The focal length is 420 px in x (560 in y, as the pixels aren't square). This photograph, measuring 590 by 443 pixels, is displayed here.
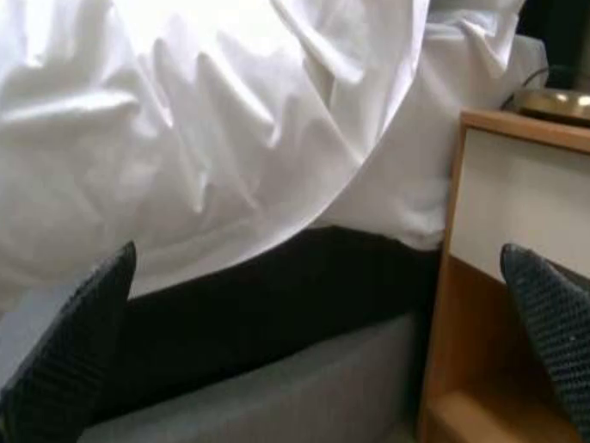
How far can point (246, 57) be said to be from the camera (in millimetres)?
396

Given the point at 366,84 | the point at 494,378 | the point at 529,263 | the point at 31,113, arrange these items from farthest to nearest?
the point at 494,378
the point at 366,84
the point at 31,113
the point at 529,263

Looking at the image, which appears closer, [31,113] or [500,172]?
[31,113]

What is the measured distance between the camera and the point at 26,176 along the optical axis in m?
0.314

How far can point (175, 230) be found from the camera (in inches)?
15.33

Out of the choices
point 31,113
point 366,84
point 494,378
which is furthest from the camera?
point 494,378

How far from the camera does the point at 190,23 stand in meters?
0.375

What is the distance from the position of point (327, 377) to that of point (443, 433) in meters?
0.241

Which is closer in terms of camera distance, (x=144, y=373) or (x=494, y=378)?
(x=144, y=373)

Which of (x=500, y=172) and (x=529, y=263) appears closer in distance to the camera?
(x=529, y=263)

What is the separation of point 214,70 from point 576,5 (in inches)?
25.97

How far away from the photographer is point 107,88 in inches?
13.36

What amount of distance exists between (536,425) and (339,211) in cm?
46.9

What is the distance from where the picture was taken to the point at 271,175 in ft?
1.381

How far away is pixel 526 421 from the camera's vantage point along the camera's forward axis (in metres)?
0.705

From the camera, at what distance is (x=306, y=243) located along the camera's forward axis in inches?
20.89

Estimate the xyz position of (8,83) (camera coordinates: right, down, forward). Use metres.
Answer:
(-0.211, -0.076, 0.300)

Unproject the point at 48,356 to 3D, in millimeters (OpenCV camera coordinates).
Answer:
(-49, 20, 80)

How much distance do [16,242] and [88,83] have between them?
0.358ft

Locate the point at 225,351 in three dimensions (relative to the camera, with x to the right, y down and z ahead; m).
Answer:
(-0.088, 0.122, 0.518)

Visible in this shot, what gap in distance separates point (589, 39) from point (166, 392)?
0.791m

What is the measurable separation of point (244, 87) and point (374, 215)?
0.812ft

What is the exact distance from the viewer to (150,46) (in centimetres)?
35.5
